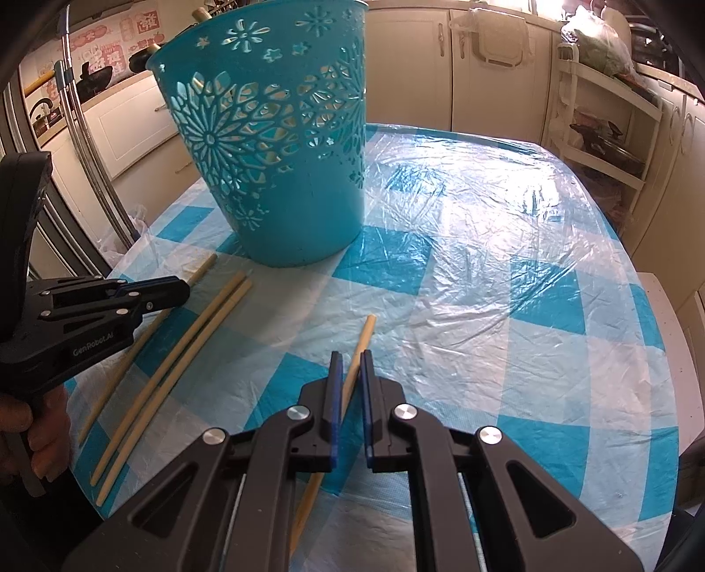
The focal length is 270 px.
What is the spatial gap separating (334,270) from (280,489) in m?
0.14

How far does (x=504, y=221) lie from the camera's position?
18.5 cm

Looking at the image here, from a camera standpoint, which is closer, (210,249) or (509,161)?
(210,249)

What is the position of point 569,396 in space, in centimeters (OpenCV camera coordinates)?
(11.0, 5.1, 9.6)

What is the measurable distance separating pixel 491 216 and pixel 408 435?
0.608ft

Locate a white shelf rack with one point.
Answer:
(608, 132)

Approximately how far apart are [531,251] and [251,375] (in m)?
0.20

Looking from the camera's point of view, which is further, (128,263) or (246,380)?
(128,263)

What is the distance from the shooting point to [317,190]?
13.8cm

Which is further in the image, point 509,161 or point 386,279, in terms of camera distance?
point 509,161

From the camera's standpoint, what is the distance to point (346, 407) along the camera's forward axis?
115 mm

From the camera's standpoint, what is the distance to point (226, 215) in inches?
6.22

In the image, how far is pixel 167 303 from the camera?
0.15 metres

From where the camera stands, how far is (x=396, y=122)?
3.077 feet

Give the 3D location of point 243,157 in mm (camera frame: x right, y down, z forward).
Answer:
(-53, -66, 111)

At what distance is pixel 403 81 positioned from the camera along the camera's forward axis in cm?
77.7

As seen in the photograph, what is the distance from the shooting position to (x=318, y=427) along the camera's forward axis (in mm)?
75
